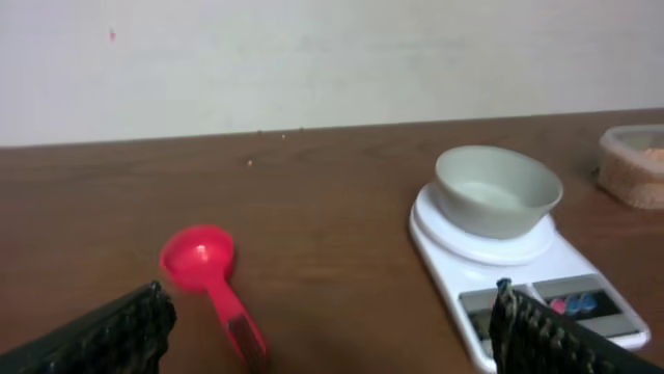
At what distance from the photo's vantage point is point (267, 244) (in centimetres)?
37.0

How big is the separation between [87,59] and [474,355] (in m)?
0.619

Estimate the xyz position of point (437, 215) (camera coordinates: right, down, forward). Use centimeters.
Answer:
(10.8, 3.0, 35.4)

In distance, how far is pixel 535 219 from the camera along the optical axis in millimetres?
305

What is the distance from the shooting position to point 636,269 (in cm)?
35.0

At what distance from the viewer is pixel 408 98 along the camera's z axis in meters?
0.620

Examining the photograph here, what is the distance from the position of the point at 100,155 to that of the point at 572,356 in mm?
625

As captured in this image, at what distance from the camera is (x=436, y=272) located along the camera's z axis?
1.036 ft

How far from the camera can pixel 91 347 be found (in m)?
0.067

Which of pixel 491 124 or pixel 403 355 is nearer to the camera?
pixel 403 355

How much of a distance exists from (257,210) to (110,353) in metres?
0.349

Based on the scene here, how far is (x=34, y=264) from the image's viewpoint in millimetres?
340

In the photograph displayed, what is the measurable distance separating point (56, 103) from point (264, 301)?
0.486m

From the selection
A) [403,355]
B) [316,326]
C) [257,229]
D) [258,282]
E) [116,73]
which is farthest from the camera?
[116,73]

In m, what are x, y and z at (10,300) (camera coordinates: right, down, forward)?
(-0.295, 0.103, 0.305)

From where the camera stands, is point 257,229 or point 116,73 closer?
point 257,229

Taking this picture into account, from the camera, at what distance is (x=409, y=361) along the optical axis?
0.266 m
